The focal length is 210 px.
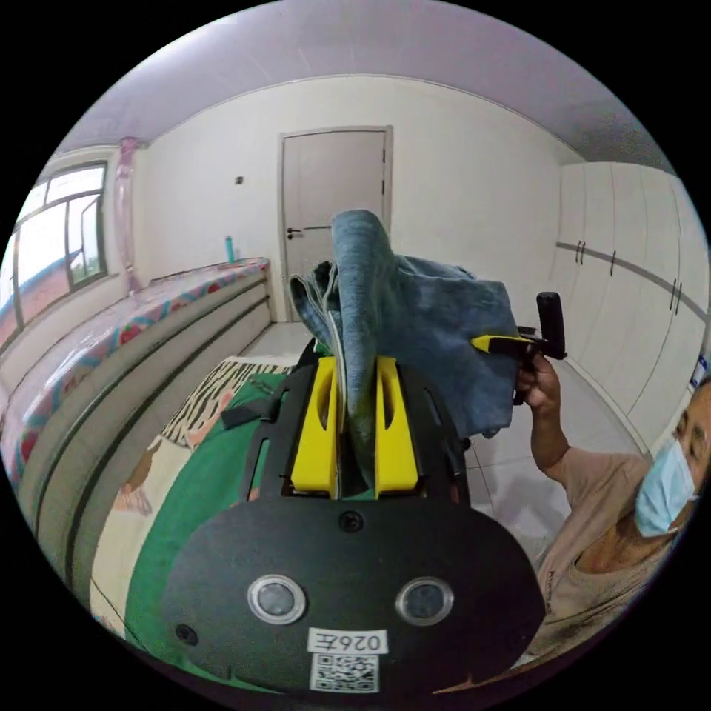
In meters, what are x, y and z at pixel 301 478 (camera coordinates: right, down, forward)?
(-0.019, 0.039, 0.061)

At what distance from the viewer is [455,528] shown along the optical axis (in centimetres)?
4.2

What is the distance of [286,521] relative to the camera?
0.144ft

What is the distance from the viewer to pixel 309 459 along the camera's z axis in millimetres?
67

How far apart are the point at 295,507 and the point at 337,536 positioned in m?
0.01

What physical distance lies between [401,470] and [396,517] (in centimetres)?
2.0

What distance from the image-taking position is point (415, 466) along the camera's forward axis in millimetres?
65

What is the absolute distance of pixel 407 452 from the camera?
0.229 feet

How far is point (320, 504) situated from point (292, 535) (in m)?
0.01

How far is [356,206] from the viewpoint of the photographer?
6.284 ft

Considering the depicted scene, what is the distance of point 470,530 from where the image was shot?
0.04 meters

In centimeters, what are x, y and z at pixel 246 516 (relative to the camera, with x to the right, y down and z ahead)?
(-3.1, 4.3, 4.3)

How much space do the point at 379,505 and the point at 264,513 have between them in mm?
32

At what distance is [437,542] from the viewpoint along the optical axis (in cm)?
3.9

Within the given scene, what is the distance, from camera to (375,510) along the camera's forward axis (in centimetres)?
4.8

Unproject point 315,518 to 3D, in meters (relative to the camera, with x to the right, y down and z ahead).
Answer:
(-0.011, 0.041, 0.045)
